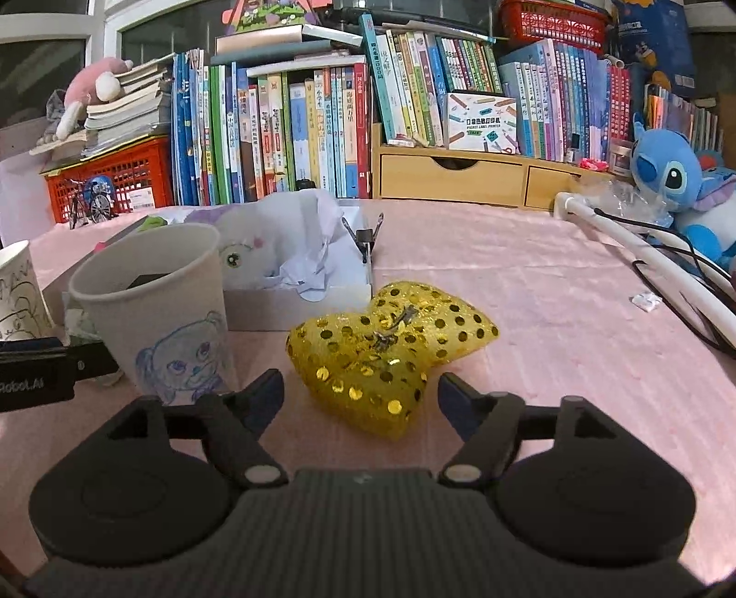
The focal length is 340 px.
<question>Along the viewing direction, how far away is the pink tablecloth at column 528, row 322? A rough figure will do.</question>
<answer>Roughly 24 centimetres</answer>
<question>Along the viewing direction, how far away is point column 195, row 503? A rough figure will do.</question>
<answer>Roughly 4 centimetres</answer>
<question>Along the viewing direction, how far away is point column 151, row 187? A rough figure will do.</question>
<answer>Roughly 52 centimetres</answer>
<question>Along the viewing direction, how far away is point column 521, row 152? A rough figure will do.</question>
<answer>Roughly 50 centimetres</answer>
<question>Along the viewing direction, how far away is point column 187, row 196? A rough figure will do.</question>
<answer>Roughly 55 centimetres</answer>
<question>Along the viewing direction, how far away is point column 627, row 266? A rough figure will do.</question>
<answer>Roughly 32 centimetres</answer>
